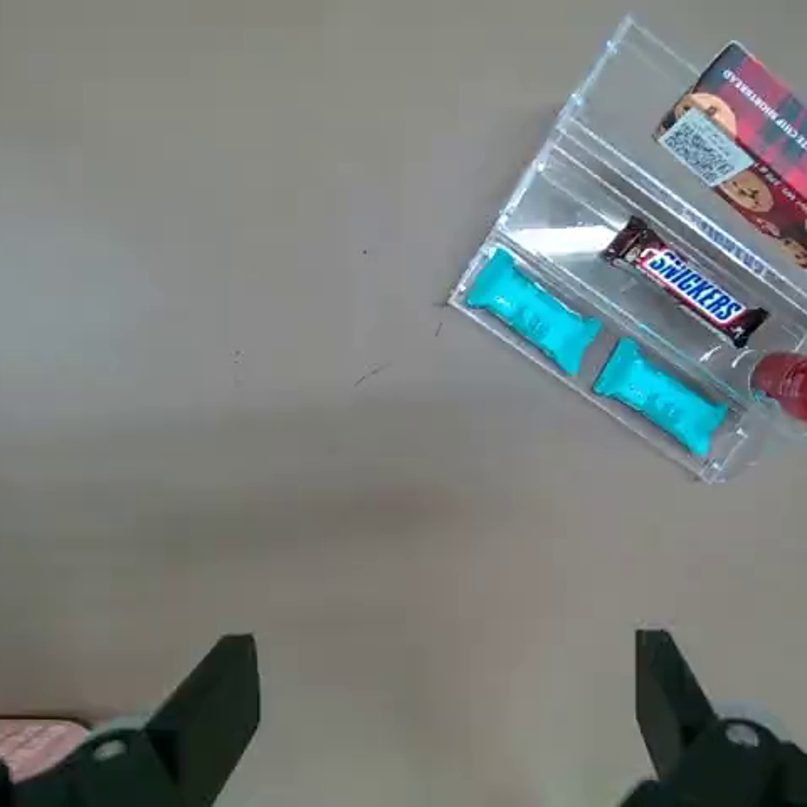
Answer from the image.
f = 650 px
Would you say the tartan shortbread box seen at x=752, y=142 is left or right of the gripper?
right
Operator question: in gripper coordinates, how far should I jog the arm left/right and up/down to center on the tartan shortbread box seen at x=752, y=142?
right: 15.9 cm and up: 18.0 cm
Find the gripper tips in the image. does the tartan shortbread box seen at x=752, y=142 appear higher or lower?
higher
